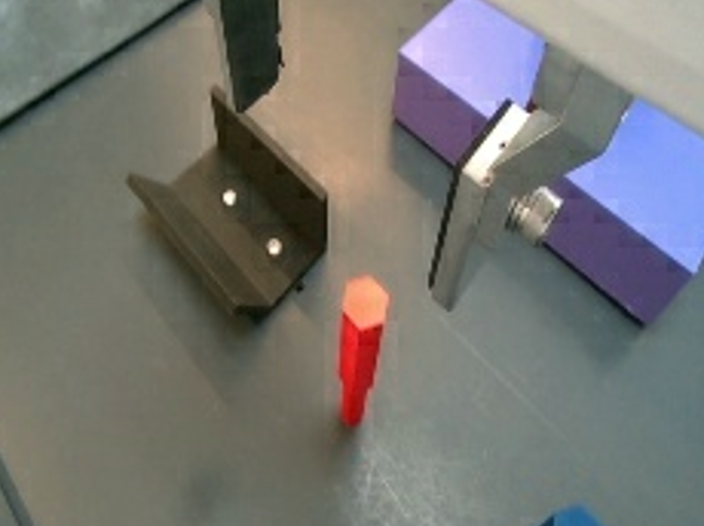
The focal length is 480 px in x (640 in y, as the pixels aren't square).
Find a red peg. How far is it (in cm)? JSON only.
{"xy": [362, 319], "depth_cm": 22.1}
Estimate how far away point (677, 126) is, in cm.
34.2
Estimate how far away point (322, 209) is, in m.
0.33
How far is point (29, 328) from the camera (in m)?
0.33
